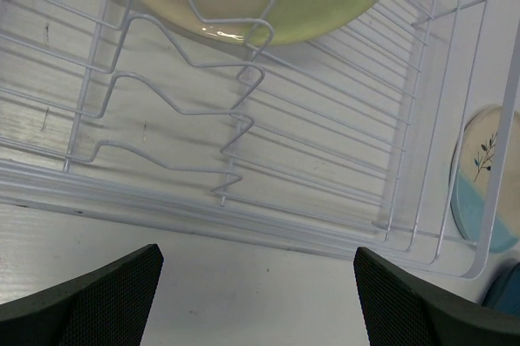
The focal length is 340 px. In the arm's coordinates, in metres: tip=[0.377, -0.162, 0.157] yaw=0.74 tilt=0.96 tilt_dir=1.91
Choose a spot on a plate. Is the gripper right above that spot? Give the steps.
Plate: pixel (298, 21)
Spot straight below the gripper: (176, 227)
Offset right in the picture ≈ 0.072 m
Offset up in the picture ≈ 0.155 m
Picture right, in the arm's axes = (cos(yaw), sin(yaw)) = (cos(0.74), sin(0.74)) = (0.738, 0.674)
Picture up, in the arm's axes = (-sin(yaw), cos(yaw)) = (-0.674, 0.738)
Move = offset right * picture right + offset up * picture up = 0.072 * (0.738, 0.674) + 0.155 * (-0.674, 0.738) = (-0.051, 0.163) m
Goal = tip + move = (0.377, -0.162) + (-0.051, 0.163) = (0.326, 0.001) m
Distance to move = sqrt((-0.051)^2 + 0.163^2) = 0.171 m
Lined up (within 0.02 m)? 0.171 >= 0.02, so no
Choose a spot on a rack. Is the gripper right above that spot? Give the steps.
Rack: pixel (304, 147)
Spot straight below the gripper: (176, 227)
Offset right in the picture ≈ 0.121 m
Offset up in the picture ≈ 0.074 m
Picture right, in the arm's axes = (cos(yaw), sin(yaw)) = (cos(0.74), sin(0.74)) = (0.738, 0.674)
Picture up, in the arm's axes = (-sin(yaw), cos(yaw)) = (-0.674, 0.738)
Move = offset right * picture right + offset up * picture up = 0.121 * (0.738, 0.674) + 0.074 * (-0.674, 0.738) = (0.039, 0.136) m
Goal = tip + move = (0.377, -0.162) + (0.039, 0.136) = (0.416, -0.026) m
Distance to move = sqrt(0.039^2 + 0.136^2) = 0.141 m
Lined up (within 0.02 m)? 0.141 >= 0.02, so no
